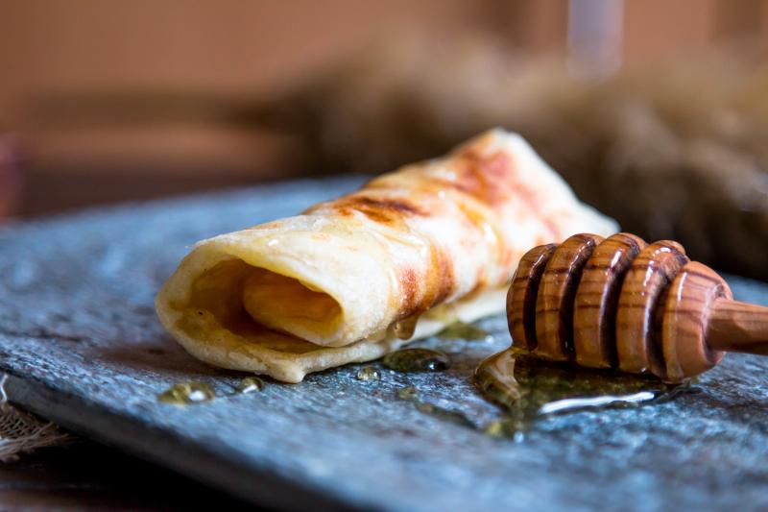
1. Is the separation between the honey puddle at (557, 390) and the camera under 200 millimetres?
No
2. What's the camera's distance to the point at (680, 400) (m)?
0.283 metres
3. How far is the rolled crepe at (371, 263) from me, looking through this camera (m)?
0.293 metres
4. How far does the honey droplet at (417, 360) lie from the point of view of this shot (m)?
0.305 metres
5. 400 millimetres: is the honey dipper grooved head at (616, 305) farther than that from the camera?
No
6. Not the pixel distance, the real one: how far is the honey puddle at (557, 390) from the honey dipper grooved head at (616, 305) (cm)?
2.0 centimetres
